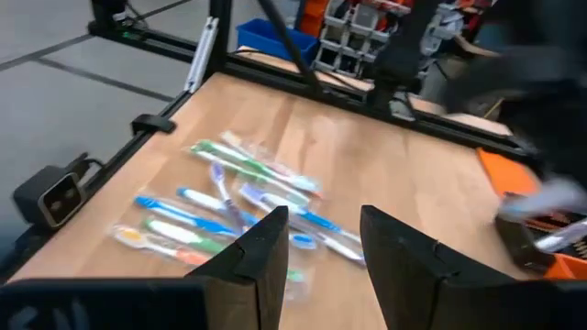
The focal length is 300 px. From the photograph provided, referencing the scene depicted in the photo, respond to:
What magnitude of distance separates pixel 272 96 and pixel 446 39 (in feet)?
5.858

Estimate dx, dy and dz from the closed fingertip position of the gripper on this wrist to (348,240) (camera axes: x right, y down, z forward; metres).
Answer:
(0.057, 0.077, 0.269)

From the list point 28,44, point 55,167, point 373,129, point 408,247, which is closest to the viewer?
point 408,247

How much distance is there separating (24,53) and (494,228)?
2641mm

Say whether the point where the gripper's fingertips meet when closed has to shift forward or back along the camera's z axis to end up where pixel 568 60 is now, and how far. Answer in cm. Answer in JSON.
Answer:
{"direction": "forward", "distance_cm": 4.7}

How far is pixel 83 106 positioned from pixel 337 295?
188.7 cm

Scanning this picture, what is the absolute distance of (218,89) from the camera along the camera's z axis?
0.582 meters

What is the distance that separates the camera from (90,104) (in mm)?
1688

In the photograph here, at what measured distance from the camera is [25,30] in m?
2.094

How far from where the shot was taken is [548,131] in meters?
0.182

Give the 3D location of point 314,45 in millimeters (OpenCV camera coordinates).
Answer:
(139, -866, 2131)

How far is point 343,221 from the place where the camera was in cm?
40.2

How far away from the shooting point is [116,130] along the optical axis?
1.583 m

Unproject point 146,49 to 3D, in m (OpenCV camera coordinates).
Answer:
(-0.318, -0.248, 0.631)

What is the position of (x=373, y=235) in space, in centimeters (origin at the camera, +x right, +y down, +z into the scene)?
(2.4, 2.1, 9.1)

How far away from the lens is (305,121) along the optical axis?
0.569 metres

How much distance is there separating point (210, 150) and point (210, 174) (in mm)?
50

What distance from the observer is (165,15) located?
2.942m

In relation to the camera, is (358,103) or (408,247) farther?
(358,103)

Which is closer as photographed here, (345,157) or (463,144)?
(345,157)

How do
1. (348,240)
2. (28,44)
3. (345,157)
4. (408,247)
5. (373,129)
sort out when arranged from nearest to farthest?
(408,247)
(348,240)
(345,157)
(373,129)
(28,44)

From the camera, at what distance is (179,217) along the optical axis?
339 mm

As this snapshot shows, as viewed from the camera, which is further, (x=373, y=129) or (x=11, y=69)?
(x=11, y=69)

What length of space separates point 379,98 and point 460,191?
9.61 inches

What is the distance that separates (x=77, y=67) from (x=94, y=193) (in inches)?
82.97

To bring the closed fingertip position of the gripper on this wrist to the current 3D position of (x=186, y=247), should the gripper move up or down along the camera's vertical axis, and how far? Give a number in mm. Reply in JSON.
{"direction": "down", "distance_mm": 69}

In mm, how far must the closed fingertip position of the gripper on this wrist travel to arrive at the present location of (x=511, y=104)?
159
